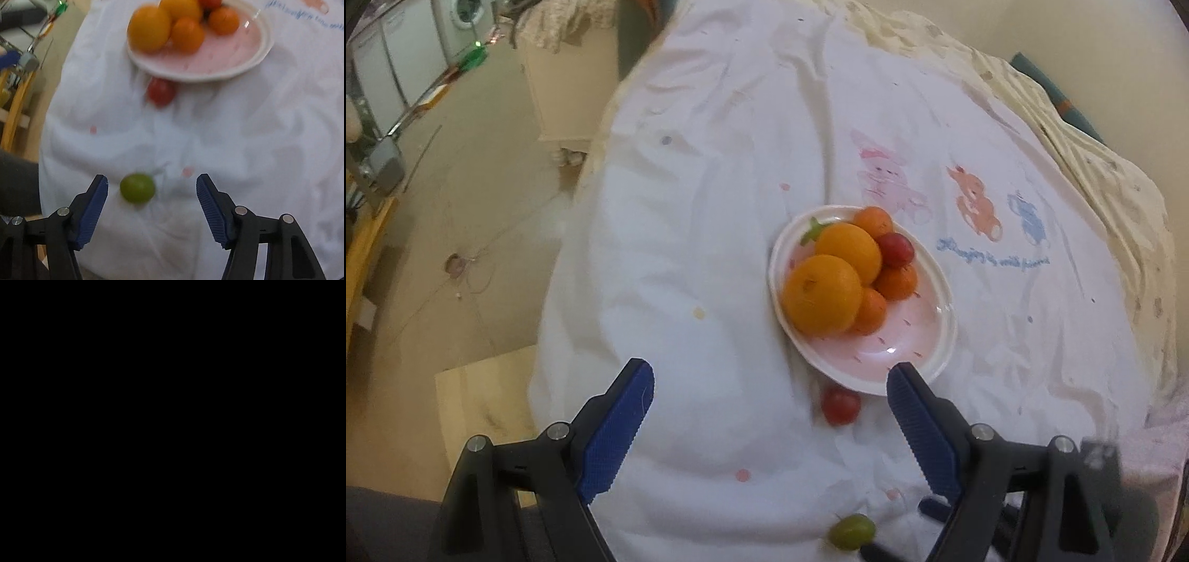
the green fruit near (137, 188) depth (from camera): 14.5 cm.
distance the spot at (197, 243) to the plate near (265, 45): 21.9 cm.
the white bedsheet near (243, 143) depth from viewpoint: 15.6 cm.
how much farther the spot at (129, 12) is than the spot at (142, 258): 9.6 cm.
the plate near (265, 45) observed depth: 15.7 cm.
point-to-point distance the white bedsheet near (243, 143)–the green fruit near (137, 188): 10.6 cm.
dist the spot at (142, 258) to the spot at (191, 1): 30.7 cm.
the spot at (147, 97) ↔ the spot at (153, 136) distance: 5.0 cm.
